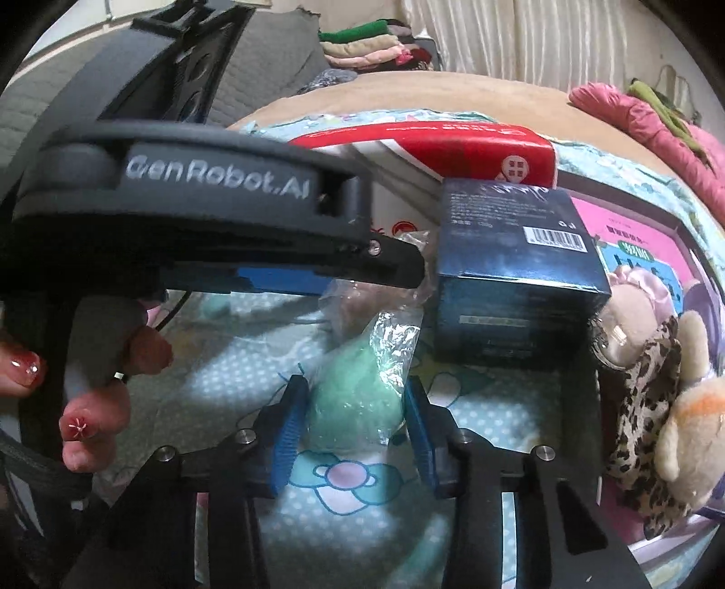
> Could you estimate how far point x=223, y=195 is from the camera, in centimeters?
4.1 cm.
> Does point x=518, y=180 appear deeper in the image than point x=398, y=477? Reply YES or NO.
YES.
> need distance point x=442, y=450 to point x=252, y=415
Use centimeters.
10.2 cm.
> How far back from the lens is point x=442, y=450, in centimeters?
7.1 cm.
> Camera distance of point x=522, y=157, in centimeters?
12.0 cm.
